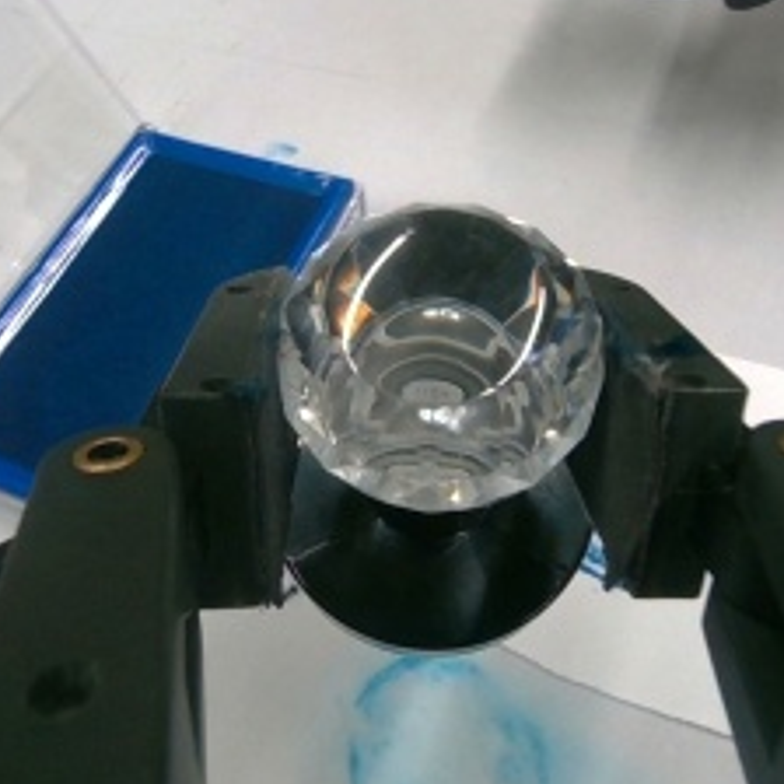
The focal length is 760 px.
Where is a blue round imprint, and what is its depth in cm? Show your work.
Pixel: (442, 740)
Edges: (351, 729), (540, 729)
Apparent size = 540 − 351 = 189 px
Actual size ≈ 4.4 cm
Distance from the camera = focal length × actual size / apparent size = 760 × 4.4 / 189 = 17.7 cm
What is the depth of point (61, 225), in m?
0.270
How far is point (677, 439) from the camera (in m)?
0.080
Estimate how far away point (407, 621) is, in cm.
10.4
